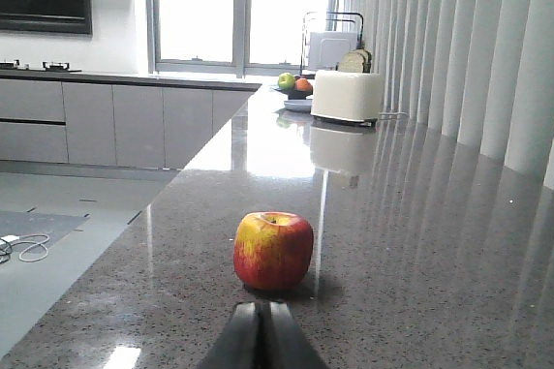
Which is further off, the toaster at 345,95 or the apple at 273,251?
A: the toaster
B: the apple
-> A: the toaster
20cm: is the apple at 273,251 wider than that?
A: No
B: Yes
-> A: No
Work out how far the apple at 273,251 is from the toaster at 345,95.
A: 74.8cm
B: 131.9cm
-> B: 131.9cm
